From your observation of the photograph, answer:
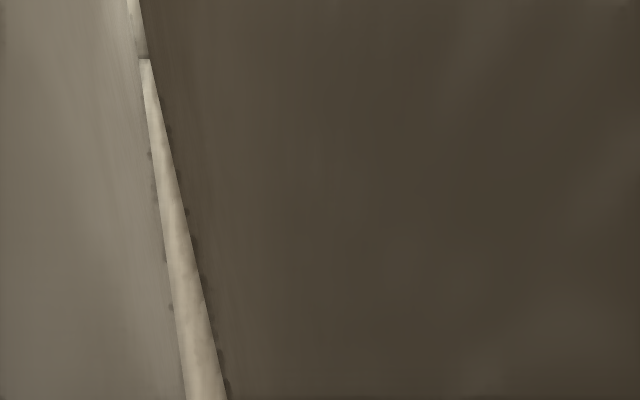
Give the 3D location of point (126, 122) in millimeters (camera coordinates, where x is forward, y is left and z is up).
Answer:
(837, 482, 193)

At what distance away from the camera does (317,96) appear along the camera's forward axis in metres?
0.116

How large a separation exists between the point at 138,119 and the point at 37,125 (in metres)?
1.382

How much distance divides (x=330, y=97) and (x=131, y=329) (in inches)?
15.97

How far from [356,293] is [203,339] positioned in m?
1.319

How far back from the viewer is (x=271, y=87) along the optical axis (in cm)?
15.9

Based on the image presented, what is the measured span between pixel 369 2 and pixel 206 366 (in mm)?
1328

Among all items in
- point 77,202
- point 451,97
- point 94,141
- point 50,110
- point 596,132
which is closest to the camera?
point 596,132

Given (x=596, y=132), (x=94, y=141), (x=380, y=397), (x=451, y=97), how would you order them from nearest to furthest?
(x=596, y=132) → (x=451, y=97) → (x=380, y=397) → (x=94, y=141)

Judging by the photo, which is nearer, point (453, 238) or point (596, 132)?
point (596, 132)

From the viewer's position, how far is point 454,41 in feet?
0.202

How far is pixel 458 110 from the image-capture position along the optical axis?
0.208ft

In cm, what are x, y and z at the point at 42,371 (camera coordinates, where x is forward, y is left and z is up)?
(15.7, 13.0, -8.0)

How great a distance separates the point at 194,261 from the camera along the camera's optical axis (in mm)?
1556

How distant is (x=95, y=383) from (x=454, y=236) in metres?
0.268

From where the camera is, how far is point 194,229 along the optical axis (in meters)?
1.124

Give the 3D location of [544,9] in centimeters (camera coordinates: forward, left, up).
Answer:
(4.7, -3.1, 2.7)

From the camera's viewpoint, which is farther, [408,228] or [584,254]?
[408,228]

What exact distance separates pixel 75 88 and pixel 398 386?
0.399 metres

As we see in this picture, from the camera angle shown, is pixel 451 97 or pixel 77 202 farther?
pixel 77 202

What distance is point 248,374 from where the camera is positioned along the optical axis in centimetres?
44.3

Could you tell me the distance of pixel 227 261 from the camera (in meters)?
0.437

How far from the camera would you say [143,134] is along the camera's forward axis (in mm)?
1620
